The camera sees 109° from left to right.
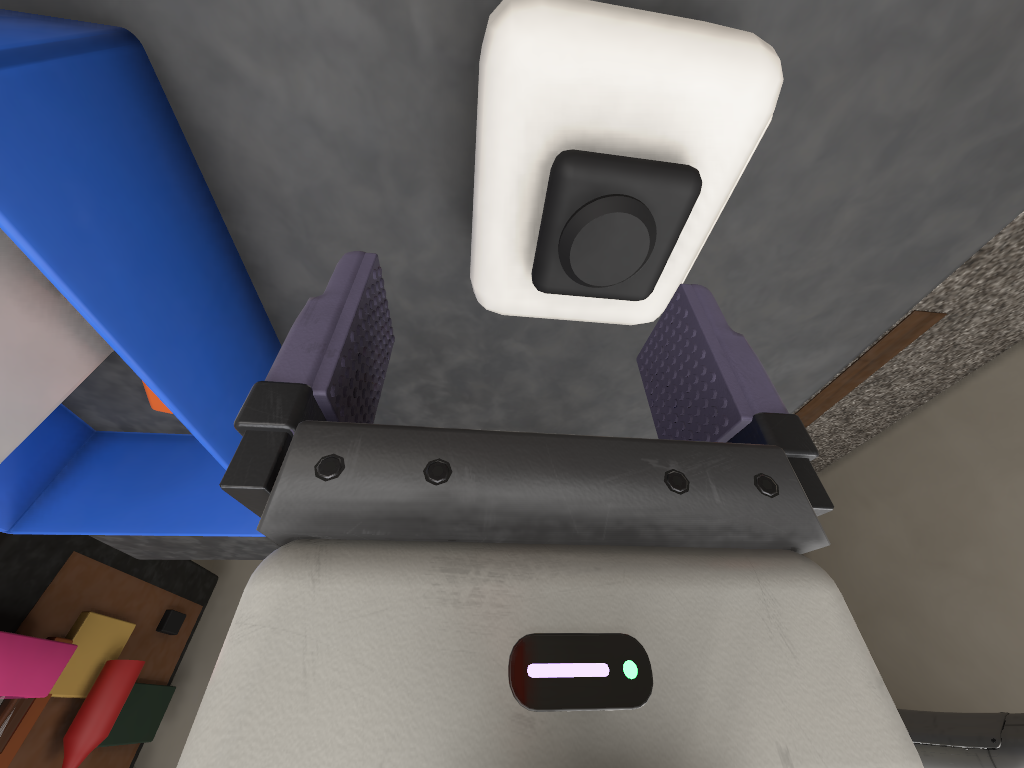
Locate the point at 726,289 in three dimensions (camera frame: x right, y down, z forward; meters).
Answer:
(0.263, -0.116, 0.450)

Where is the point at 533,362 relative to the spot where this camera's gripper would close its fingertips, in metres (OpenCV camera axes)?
(0.026, -0.007, 0.405)

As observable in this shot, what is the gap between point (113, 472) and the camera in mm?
582

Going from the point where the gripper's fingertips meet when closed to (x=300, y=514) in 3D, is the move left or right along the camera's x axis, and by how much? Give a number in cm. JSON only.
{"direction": "left", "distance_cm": 3.7}

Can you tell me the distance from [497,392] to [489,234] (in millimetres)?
343

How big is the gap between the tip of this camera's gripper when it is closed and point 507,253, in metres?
0.15

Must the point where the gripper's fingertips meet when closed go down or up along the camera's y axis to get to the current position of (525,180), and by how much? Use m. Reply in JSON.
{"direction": "up", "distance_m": 0.102}

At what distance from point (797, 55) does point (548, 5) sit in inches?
9.44

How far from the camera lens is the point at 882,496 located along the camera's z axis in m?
2.10

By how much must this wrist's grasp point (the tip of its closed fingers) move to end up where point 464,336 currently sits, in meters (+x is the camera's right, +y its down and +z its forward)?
(-0.069, -0.039, 0.364)

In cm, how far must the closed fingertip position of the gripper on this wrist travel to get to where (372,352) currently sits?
5.3

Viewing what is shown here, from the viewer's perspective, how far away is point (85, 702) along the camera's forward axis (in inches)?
48.25

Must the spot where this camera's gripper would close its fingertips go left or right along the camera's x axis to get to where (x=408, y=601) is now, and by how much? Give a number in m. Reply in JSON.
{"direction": "left", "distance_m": 0.019}

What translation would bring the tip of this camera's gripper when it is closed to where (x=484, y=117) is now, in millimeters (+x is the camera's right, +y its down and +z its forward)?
(-21, -132, 87)

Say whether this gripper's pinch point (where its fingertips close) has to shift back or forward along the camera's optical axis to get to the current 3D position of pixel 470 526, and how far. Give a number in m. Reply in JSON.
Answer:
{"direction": "back", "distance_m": 0.071}

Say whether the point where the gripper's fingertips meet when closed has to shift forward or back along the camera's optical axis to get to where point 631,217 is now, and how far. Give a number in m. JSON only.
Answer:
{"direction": "forward", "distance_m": 0.079}

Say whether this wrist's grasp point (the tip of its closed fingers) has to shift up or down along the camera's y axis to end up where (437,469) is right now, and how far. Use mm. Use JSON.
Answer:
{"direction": "down", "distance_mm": 39}

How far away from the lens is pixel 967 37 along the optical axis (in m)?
0.28

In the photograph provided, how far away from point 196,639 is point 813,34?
2.88m

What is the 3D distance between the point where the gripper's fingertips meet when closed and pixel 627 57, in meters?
0.17
